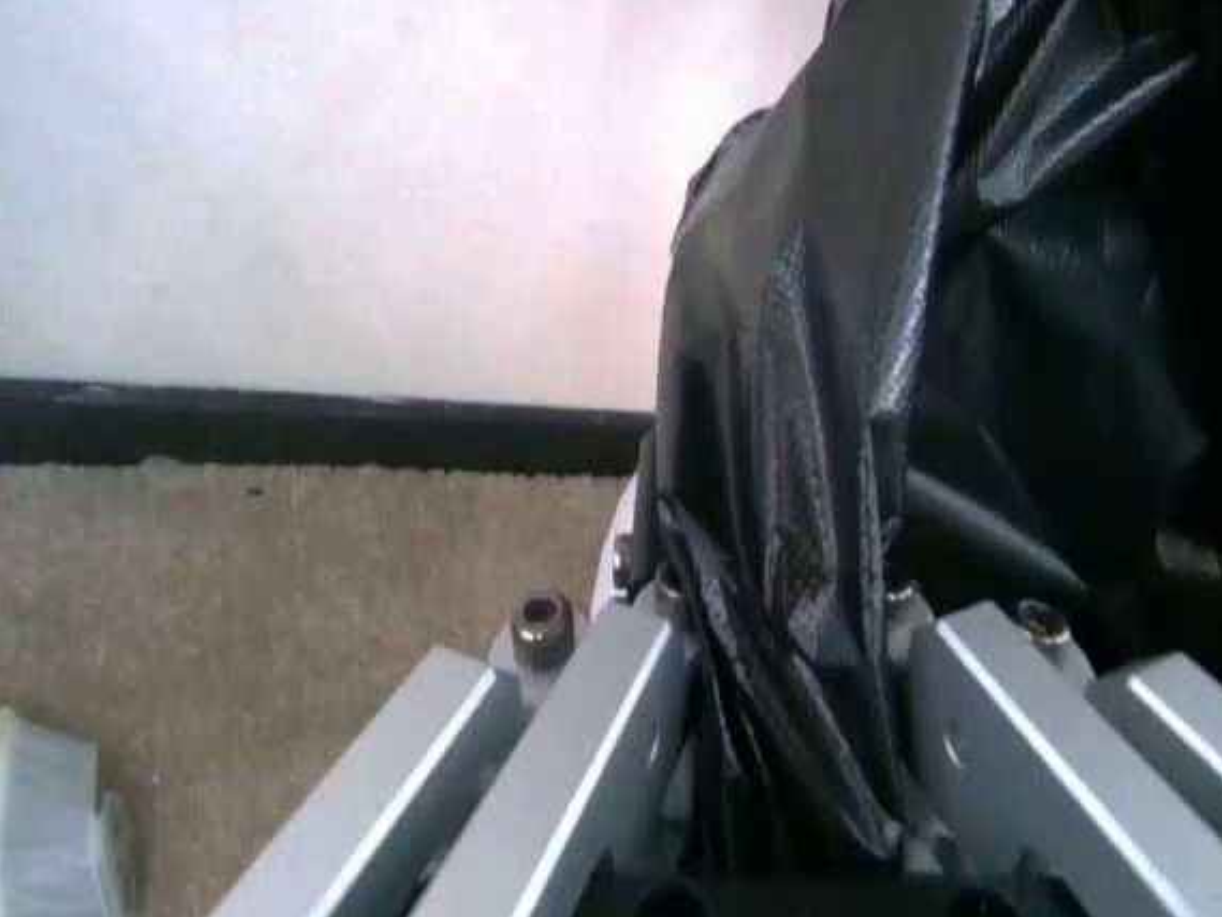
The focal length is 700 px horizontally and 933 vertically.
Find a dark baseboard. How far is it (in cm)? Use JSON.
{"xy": [80, 424], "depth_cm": 39.6}
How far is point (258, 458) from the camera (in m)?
0.444
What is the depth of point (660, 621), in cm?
8.6
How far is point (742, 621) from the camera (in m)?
0.090
